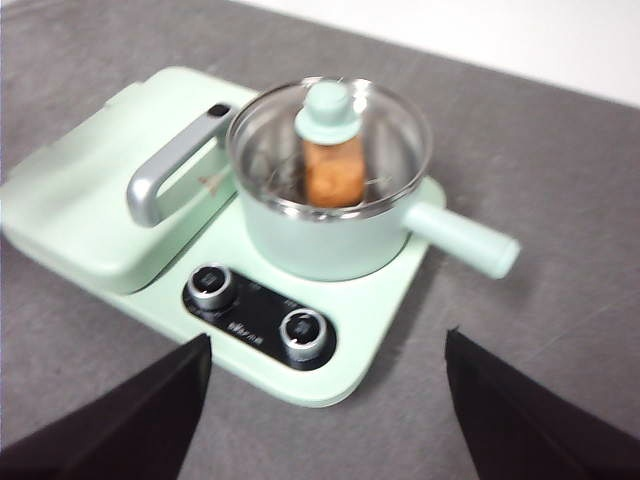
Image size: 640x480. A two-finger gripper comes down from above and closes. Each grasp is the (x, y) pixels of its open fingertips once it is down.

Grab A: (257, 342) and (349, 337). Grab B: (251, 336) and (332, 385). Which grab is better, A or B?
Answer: A

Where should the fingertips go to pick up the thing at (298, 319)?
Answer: [[268, 340], [338, 335]]

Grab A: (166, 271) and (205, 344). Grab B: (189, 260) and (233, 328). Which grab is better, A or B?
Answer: B

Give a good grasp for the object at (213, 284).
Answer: [[197, 258], [235, 323]]

